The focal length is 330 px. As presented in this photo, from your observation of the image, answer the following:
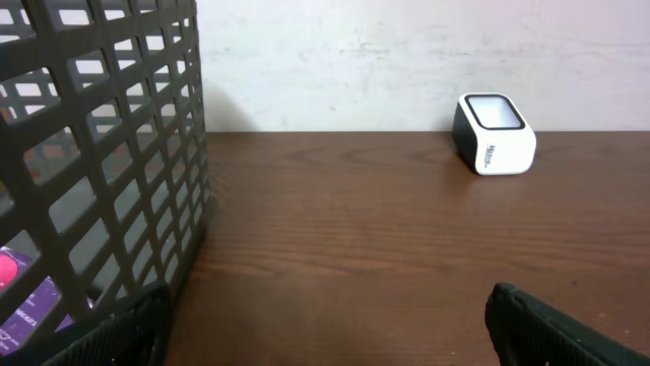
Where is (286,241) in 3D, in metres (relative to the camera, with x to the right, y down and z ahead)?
(-0.045, 0.063, 0.365)

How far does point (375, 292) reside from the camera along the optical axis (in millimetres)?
306

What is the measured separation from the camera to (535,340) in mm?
73

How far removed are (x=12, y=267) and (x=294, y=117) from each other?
45.0 centimetres

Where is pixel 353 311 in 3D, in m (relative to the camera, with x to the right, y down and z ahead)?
(0.023, 0.112, 0.288)

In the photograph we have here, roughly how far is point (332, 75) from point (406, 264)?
36.1 cm

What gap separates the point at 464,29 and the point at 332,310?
0.48 meters

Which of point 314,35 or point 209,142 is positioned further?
point 209,142

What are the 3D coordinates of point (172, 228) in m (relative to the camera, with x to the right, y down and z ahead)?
(-0.133, 0.038, 0.280)

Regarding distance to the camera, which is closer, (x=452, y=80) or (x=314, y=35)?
(x=314, y=35)

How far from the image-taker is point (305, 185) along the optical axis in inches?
18.16

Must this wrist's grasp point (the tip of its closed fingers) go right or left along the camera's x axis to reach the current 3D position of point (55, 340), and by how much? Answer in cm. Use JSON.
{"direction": "left", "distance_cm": 5.1}

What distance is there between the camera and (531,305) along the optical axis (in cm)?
7.6

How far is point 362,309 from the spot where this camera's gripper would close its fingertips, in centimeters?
21.2

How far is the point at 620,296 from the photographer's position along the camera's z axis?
300 millimetres

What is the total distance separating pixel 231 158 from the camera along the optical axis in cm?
53.1

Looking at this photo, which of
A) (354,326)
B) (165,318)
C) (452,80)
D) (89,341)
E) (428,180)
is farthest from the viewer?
(452,80)

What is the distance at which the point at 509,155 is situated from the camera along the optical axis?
0.47m

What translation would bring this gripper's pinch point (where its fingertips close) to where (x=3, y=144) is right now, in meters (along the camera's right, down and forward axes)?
(-0.110, -0.047, 0.017)

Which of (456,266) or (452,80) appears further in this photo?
(452,80)

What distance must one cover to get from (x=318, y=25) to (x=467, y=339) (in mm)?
476

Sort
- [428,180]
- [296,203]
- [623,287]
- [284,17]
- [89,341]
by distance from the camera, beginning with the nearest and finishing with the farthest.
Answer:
[89,341]
[623,287]
[296,203]
[428,180]
[284,17]

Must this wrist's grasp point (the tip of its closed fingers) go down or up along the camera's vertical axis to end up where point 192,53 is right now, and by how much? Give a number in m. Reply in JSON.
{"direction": "up", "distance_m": 0.148}

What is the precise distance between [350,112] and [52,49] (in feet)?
1.65

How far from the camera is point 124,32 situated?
0.18m

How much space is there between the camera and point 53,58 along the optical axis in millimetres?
130

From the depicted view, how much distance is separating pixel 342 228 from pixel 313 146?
0.720 feet
